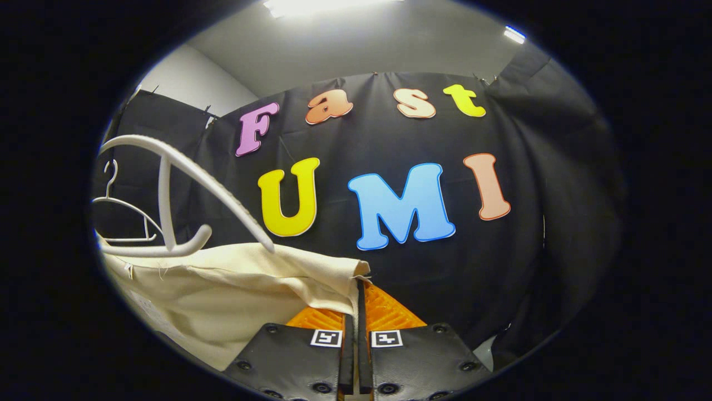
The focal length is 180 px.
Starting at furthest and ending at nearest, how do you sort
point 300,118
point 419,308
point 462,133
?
point 300,118
point 462,133
point 419,308

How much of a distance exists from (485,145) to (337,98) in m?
0.718

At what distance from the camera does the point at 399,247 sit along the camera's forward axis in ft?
1.870

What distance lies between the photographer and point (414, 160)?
0.613 metres

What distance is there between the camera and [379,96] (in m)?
0.684

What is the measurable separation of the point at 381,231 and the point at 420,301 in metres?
0.334

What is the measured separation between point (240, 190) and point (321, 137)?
44.7cm

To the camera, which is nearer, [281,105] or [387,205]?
[387,205]

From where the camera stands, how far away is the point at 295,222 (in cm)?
61.6

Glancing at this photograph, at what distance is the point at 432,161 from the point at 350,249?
46.4 centimetres

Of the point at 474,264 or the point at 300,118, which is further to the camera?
the point at 300,118

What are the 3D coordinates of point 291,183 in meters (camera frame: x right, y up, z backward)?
(-0.256, 0.093, -0.649)

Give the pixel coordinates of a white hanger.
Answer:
(166, 197)

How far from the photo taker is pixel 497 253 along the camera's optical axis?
0.523 m

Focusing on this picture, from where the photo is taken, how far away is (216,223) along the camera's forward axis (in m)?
0.597

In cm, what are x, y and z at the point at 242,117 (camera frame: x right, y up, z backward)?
(-67.5, 58.1, -75.5)

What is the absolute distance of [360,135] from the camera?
25.69 inches

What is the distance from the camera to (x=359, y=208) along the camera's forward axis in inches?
23.81
